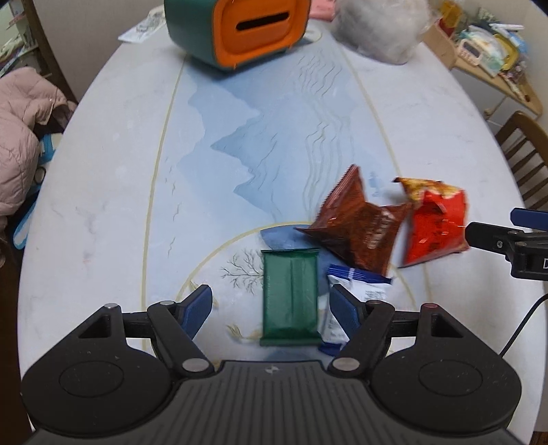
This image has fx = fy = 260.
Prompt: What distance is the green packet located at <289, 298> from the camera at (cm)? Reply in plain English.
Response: It's roughly 21.8 centimeters from the lens.

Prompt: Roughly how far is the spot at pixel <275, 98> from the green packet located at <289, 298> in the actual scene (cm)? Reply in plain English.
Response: Looks like 26.4 centimeters.

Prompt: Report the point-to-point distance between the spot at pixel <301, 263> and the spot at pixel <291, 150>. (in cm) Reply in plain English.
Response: Estimated: 13.6 centimeters.

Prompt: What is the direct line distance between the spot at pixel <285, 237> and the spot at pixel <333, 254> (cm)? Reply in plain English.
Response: Straight line: 5.0 centimeters.

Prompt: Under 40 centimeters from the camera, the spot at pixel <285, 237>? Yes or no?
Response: yes

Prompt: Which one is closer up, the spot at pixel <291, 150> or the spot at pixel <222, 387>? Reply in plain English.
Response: It's the spot at pixel <222, 387>.

